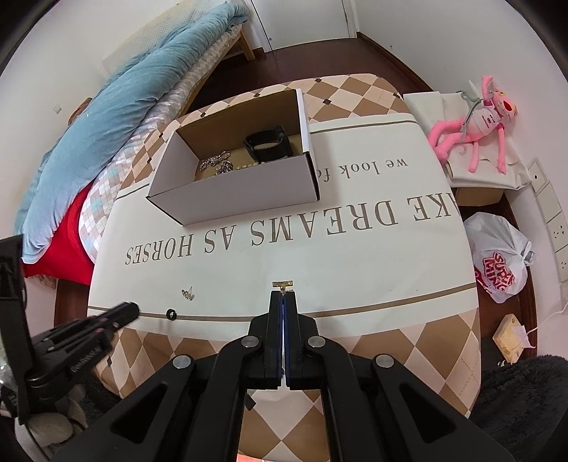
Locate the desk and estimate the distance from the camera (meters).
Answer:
(355,256), 0.193 meters

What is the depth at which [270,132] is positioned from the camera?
26.3cm

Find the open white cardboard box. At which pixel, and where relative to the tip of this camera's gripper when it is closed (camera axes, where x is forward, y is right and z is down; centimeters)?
(234,200), offset (9.1, -5.0, -7.9)

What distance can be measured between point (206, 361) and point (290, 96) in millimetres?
266

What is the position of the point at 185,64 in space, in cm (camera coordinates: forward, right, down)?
(55.8, -35.9, -66.2)

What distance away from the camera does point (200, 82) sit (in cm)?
71.2

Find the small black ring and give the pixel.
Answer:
(171, 314)

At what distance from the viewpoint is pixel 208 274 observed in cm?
22.8

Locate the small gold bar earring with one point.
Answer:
(283, 284)

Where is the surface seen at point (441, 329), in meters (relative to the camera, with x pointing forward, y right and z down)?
(0.143, 0.140, 0.077)

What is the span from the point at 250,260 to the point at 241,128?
0.577 feet

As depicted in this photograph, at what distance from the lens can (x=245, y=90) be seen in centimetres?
125.1

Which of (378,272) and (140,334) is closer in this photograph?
(378,272)

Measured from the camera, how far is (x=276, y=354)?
0.08 meters

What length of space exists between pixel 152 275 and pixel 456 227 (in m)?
0.36

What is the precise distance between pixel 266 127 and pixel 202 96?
5.544ft

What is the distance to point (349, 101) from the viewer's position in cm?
28.0

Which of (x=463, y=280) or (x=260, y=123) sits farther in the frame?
(x=260, y=123)

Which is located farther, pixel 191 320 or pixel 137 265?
pixel 137 265

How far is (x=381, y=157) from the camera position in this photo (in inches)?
8.89

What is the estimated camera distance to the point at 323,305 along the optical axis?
18.4cm
